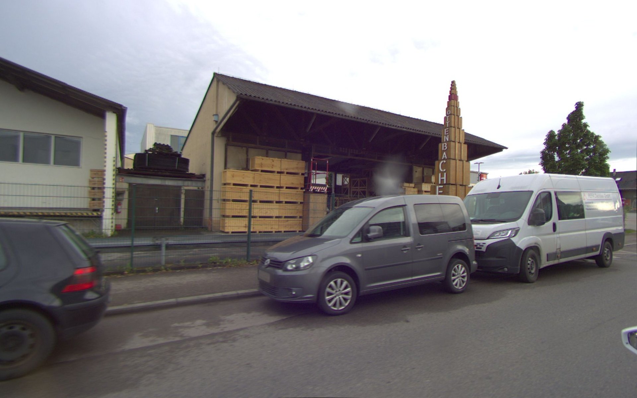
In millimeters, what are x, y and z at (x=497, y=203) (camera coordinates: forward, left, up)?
(8877, -4811, -42)

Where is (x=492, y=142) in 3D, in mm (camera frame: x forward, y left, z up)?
(21864, -11456, 3823)

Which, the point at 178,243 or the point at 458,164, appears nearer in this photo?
the point at 178,243

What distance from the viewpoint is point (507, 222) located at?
7.12m

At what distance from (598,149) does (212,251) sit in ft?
88.8

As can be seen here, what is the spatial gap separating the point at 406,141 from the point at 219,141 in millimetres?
12928

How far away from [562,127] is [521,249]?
22.7m

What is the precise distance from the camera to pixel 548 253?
7.56 meters

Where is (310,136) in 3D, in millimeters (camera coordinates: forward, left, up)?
(18725, 613, 3598)

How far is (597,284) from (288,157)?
542 inches

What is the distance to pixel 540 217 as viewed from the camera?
722 centimetres

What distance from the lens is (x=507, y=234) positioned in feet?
23.2

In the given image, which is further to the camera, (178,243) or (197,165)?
(197,165)

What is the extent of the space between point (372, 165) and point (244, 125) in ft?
48.8

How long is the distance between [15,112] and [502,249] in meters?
17.4

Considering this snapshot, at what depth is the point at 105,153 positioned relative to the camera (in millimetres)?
12586

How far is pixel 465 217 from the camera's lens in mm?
6472

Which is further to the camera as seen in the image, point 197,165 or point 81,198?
point 197,165

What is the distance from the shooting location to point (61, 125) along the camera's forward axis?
1353 cm

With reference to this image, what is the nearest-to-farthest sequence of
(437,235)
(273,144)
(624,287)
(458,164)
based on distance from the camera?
(437,235), (624,287), (458,164), (273,144)

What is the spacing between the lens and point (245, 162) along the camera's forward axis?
1635 cm

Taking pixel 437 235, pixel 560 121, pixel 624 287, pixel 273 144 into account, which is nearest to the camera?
pixel 437 235

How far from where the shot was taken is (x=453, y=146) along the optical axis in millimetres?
13356
